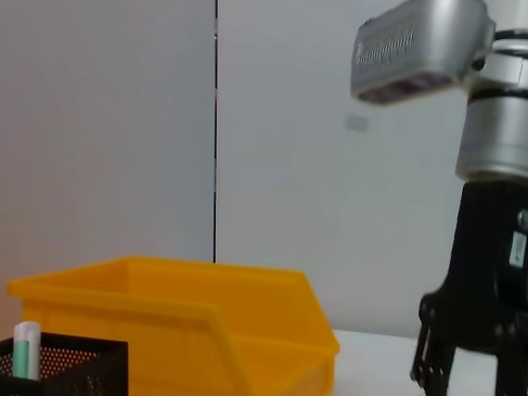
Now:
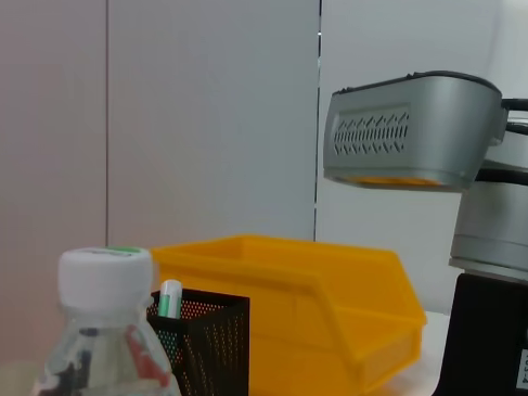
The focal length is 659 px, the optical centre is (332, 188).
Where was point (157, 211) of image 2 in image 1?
[23, 234]
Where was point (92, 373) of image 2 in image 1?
out of view
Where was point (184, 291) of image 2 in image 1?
[45, 336]
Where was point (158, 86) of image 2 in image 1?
[22, 87]
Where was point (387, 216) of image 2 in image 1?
[294, 230]
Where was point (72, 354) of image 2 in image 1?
out of view
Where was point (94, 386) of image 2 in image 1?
out of view
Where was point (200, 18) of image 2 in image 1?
[73, 10]
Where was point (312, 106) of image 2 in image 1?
[210, 112]
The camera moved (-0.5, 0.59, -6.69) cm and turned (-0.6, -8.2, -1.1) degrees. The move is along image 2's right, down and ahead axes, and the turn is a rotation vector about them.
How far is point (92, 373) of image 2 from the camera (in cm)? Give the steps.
In image 1: out of view, so can't triangulate
Estimated depth ~ 23.4 cm
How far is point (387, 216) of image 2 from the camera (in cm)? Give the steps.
In image 1: (294, 230)
Lens distortion: small
With the camera's turn undone = (294, 230) rotated by (0.6, 8.2, 1.1) degrees = (388, 223)
Shift in y = 223 - 216 = 7 px, too small to triangulate
Estimated depth ~ 93.6 cm
